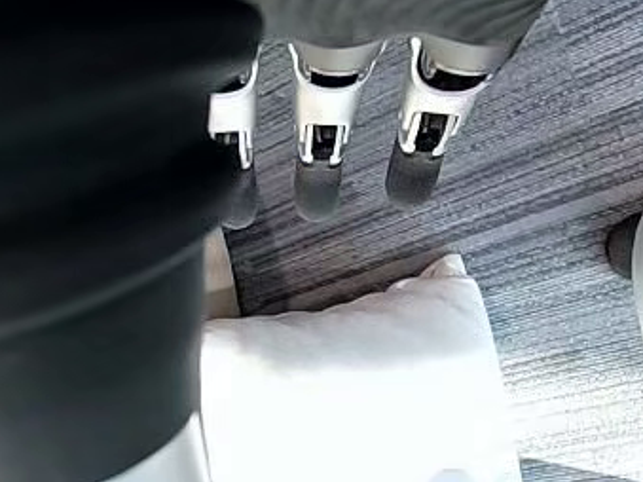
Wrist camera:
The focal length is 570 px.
lens-to-spot at pixel (507, 331) distance	53.6cm
camera range to the spot at pixel (556, 276)	52.2cm
the spot at pixel (473, 391) vs the spot at pixel (480, 145) nearer	the spot at pixel (473, 391)
